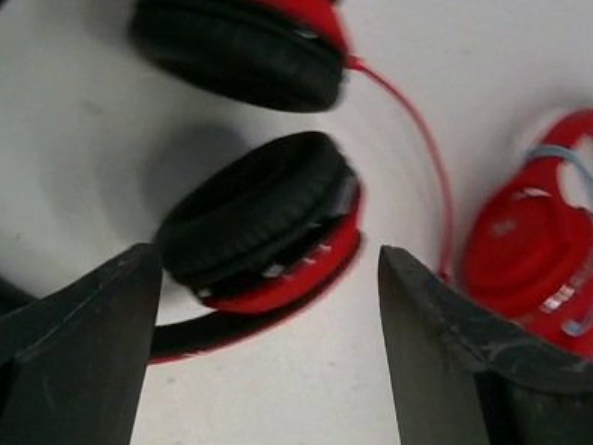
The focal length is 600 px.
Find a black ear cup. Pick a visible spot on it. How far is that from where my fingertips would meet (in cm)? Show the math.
Where the fingertips would meet: pixel (266, 258), depth ≈ 14.9 cm
Black ear cup: pixel (230, 46), depth ≈ 18.8 cm
Forward = object depth − fingertip depth = 18.8 − 14.9 = 3.9 cm
Right of the fingertips ≈ -1.3 cm
Down from the fingertips ≈ -6.3 cm
Straight-line distance = √(forward² + right² + down²) = √(3.9² + (-1.3)² + (-6.3)²) = 7.5 cm
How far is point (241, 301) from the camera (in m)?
0.21
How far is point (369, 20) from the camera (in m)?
0.30
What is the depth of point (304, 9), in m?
0.19
